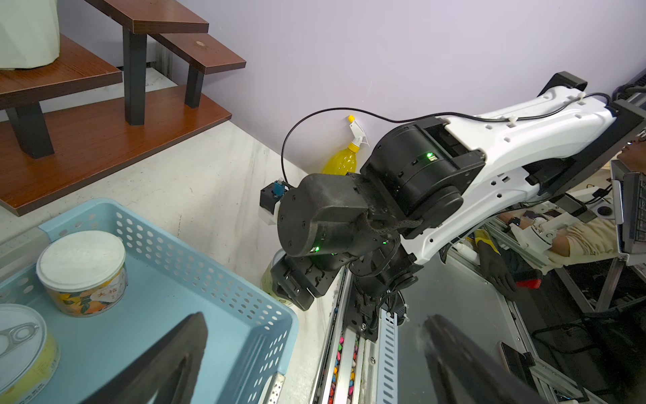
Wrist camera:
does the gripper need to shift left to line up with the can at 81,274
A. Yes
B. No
A
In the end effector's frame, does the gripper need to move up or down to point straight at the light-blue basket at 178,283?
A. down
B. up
A
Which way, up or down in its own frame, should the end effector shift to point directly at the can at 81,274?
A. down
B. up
A
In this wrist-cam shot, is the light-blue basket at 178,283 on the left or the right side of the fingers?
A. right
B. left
B
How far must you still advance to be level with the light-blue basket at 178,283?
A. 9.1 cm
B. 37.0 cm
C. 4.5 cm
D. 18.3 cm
D
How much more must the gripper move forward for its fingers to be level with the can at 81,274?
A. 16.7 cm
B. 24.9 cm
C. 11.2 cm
C
